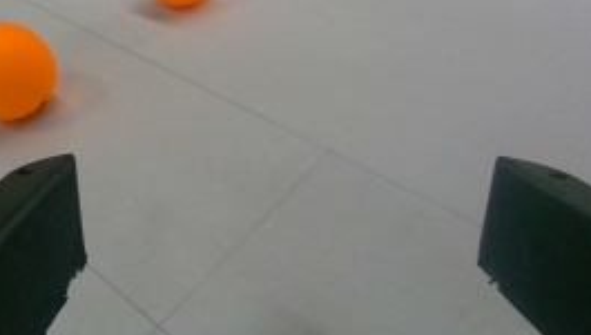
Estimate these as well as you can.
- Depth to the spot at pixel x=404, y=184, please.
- About 18.4 cm from the camera.
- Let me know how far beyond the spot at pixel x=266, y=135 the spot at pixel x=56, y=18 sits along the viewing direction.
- Roughly 5.5 cm farther from the camera.
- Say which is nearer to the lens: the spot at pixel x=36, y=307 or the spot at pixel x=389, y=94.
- Closer: the spot at pixel x=36, y=307
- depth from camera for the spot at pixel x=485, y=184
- Looks like 18.6 cm.
